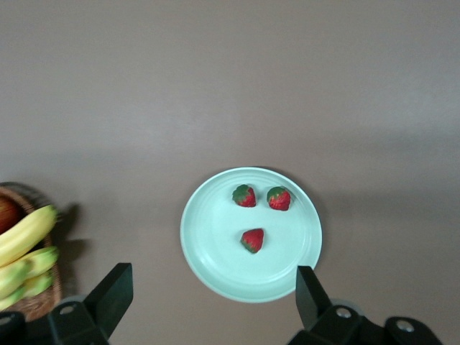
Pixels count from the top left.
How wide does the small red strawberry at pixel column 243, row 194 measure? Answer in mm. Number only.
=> 31
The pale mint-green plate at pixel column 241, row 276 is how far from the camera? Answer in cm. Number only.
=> 42.5
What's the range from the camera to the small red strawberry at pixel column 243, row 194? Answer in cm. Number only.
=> 38.2
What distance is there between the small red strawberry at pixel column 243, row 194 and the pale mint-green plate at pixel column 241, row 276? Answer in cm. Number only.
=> 13.5
